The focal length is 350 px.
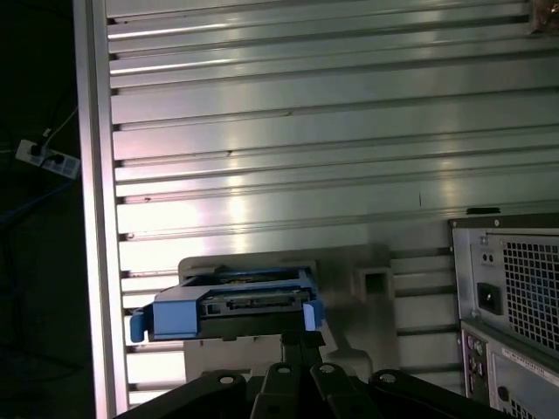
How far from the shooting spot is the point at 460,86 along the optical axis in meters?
0.364

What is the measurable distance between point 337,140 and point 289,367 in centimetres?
29.0

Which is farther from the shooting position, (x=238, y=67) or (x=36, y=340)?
(x=36, y=340)

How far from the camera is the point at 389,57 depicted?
369 mm

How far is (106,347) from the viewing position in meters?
0.368

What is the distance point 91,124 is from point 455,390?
0.476 metres

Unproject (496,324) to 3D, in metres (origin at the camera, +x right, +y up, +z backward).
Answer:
(0.195, -0.098, -0.304)

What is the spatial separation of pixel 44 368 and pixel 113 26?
128.6 cm

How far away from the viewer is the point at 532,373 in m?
0.244

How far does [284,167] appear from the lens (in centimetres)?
36.9

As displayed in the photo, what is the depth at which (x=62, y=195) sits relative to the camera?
1217 millimetres

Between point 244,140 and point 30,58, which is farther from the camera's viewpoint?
point 30,58

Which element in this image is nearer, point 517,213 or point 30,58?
point 517,213

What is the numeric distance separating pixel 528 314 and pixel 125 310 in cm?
37.3

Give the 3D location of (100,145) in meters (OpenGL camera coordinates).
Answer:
(-0.192, 0.074, -0.375)

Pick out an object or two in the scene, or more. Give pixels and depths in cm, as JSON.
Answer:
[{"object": "disk", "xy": [231, 305], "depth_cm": 21.0}]

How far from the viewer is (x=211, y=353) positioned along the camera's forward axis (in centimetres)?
35.2

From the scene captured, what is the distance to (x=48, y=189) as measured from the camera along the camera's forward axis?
1219 millimetres
